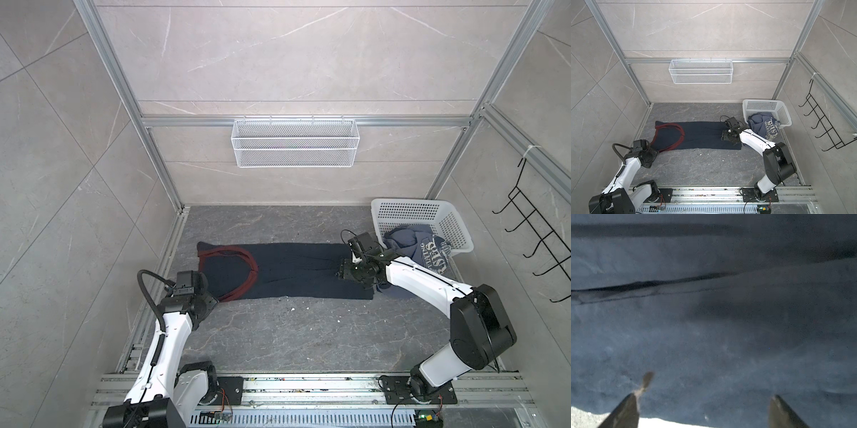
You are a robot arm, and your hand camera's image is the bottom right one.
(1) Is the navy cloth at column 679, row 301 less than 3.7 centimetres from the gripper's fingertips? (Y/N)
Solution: N.
